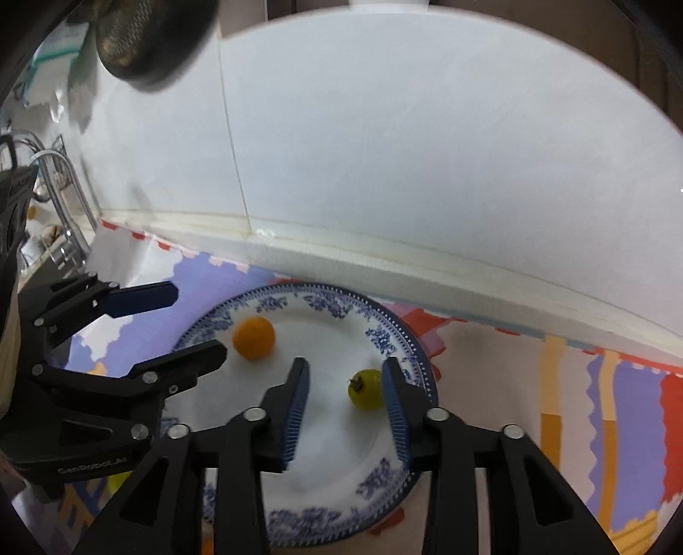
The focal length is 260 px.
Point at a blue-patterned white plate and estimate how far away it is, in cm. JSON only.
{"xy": [345, 478], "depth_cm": 13.5}
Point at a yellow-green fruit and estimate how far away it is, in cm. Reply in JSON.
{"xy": [366, 382], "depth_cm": 16.0}
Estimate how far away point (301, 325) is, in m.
0.22
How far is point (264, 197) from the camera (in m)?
0.23
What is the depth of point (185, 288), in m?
0.27
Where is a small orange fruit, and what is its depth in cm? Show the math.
Position in the image: (255, 334)
Opposite edges: (245, 320), (263, 357)
Span in pixels = √((263 - 245)² + (357 - 320)²) = 41 px
Real span ≈ 3.2 cm
Depth = focal length × real span / span in pixels = 260 × 3.2 / 41 = 20.3 cm
